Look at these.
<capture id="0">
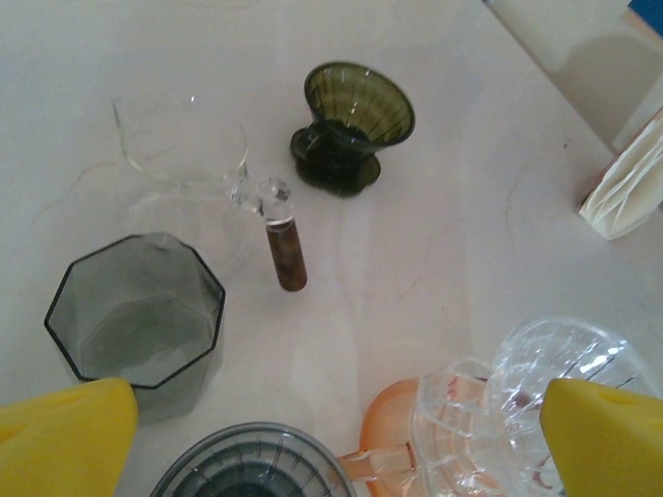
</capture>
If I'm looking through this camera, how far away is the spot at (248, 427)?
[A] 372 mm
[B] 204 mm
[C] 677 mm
[B]

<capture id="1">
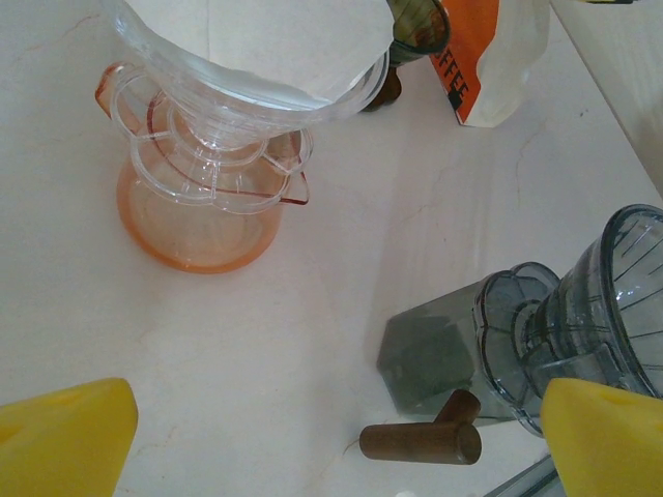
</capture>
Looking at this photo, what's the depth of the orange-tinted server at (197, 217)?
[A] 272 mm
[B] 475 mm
[A]

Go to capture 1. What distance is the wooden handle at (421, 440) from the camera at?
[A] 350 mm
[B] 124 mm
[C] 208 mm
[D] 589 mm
[C]

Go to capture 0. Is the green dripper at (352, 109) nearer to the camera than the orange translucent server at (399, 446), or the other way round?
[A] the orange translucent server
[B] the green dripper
[A]

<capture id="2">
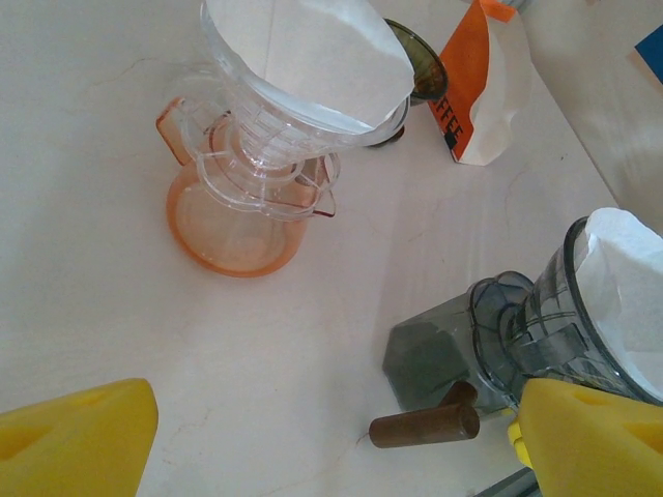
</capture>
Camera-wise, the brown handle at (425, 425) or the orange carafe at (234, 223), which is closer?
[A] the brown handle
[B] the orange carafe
[A]

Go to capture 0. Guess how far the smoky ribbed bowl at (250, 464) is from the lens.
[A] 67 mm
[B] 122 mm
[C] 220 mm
[C]

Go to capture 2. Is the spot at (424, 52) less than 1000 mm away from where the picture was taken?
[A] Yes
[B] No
[A]

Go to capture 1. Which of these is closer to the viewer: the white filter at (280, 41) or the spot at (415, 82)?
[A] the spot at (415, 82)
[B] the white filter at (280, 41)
[B]

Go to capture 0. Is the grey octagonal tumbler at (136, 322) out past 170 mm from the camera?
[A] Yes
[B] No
[A]

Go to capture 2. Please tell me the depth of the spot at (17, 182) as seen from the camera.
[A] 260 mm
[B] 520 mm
[A]

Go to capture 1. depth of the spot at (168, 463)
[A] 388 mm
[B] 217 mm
[B]

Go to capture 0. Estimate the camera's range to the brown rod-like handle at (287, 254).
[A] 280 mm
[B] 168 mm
[A]

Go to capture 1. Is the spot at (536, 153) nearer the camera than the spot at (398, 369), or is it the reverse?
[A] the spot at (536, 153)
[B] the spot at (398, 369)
[B]

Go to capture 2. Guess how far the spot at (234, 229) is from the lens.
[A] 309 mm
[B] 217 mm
[A]

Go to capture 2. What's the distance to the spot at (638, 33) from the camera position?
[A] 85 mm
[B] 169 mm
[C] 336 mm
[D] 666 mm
[D]

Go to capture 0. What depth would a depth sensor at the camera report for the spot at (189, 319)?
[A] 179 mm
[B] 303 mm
[B]

